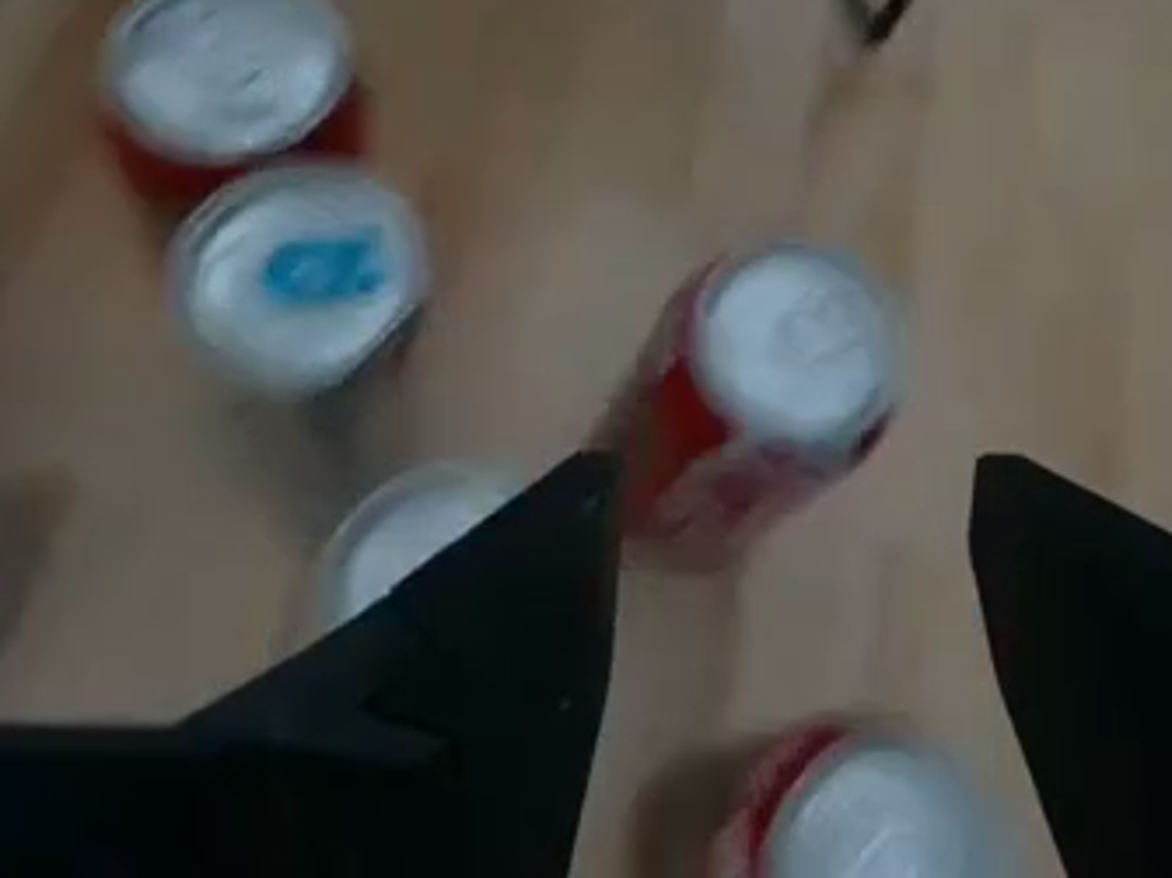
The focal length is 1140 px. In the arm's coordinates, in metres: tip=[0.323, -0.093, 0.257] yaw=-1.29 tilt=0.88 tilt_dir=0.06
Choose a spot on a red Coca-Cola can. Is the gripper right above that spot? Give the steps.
Red Coca-Cola can: at (750, 411)
Going straight down, the gripper lands at: (505, 793)
Error right in the picture ≈ 0.039 m
Error up in the picture ≈ 0.073 m
Picture right, in the arm's axes = (cos(yaw), sin(yaw)) = (cos(-1.29), sin(-1.29)) = (0.277, -0.961)
Picture up, in the arm's axes = (-sin(yaw), cos(yaw)) = (0.961, 0.277)
Move = error right * picture right + error up * picture up = 0.039 * (0.277, -0.961) + 0.073 * (0.961, 0.277) = (0.081, -0.017) m
Target = tip + move = (0.323, -0.093) + (0.081, -0.017) = (0.404, -0.110) m
Length of the move = sqrt(0.081^2 + (-0.017)^2) = 0.083 m
Lined up (within 0.02 m)? 0.083 >= 0.02, so no
